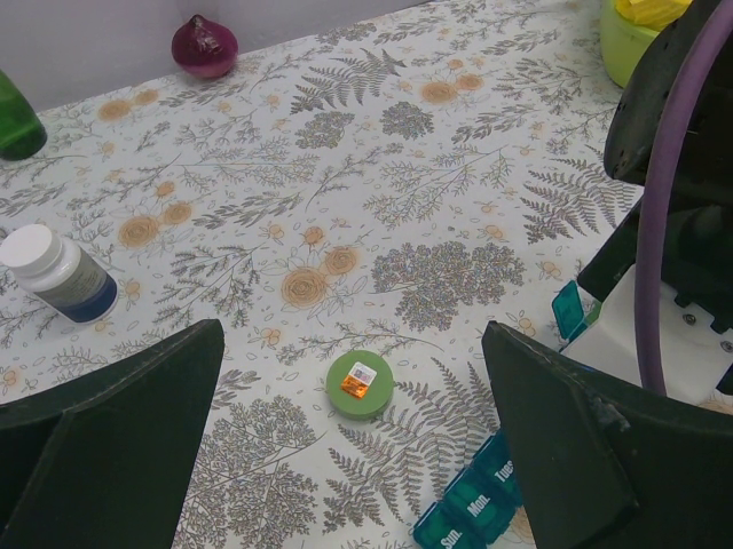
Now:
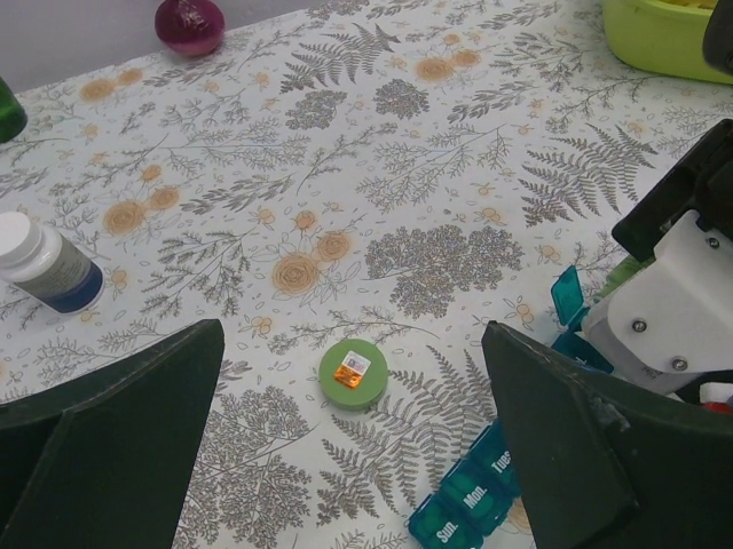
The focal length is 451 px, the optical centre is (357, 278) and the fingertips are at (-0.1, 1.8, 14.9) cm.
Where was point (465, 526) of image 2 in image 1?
[469, 534]
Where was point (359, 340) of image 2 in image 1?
[365, 351]
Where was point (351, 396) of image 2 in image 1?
[357, 406]
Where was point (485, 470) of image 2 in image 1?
[488, 479]
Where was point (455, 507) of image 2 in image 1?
[459, 515]
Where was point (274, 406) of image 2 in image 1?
[282, 415]
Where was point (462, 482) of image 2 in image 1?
[465, 490]
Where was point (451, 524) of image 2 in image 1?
[455, 532]
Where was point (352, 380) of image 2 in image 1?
[359, 391]
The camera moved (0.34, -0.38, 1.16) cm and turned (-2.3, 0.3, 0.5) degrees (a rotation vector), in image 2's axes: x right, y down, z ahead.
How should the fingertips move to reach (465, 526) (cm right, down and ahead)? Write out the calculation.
Same point in image 1: (469, 534)
Lens distortion: small
Without the rotation = (469, 534) rotated by (2.3, -0.3, -0.5) degrees = (466, 509)
Shift in y = 509 - 526 = -17 px
Pixels from centre = 509 - 278 = 231 px
Depth = (focal length · move down - pixels from centre · move ahead) / shift = (451 · (-0.38) - 231 · 1.16) / (-17) = (-171.38 - 267.96) / (-17) = -439.34 / (-17) = 25.8 cm
Right of the camera ≈ 6.3 cm
Down from the camera ≈ 14.4 cm
Offset = (right, down, depth) - fingertips = (6.3, 14.4, 25.8) - (-0.1, 1.8, 14.9) = (6.4, 12.6, 10.9) cm
Would closing now pinch that exact spot? no
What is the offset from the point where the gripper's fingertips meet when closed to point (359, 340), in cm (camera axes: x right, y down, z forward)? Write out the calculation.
Same point in image 1: (365, 351)
Lens distortion: small
Without the rotation = (365, 351) rotated by (2.3, -0.3, -0.5) degrees = (363, 332)
Shift in y = 332 - 340 = -8 px, too small to triangulate
Depth by eye ≈ 33.1 cm
Right of the camera = (x - centre x) · depth / focal length = (359 - 357) · 33.1 / 451 = 0.1 cm
Down from the camera = (y - centre y) · depth / focal length = (340 - 278) · 33.1 / 451 = 4.6 cm
Offset = (right, down, depth) - fingertips = (0.1, 4.6, 33.1) - (-0.1, 1.8, 14.9) = (0.2, 2.8, 18.2) cm
Would closing now pinch that exact spot? no
